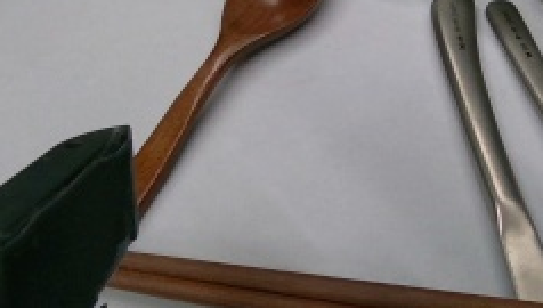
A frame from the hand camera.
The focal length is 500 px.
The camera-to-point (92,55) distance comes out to 8.7 inches.
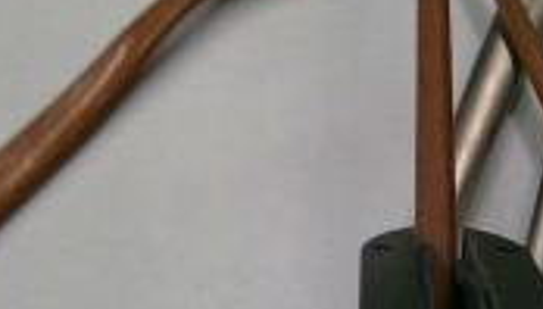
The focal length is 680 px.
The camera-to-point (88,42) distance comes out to 8.3 inches.
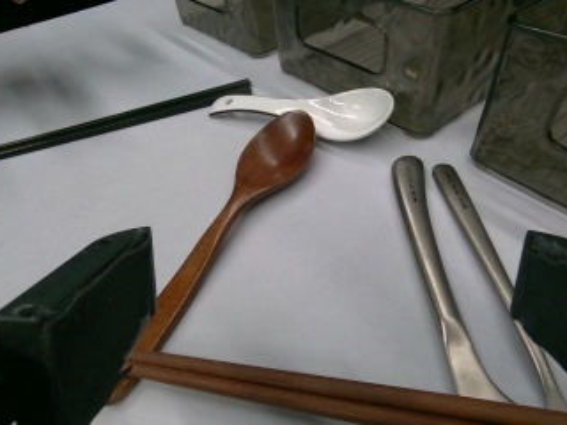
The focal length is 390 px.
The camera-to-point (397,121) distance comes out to 9.5 inches.
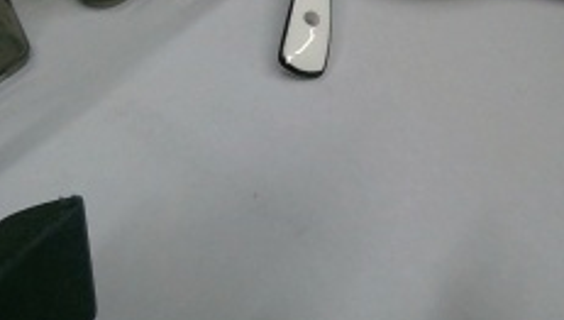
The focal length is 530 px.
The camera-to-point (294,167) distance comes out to 6.5 inches.
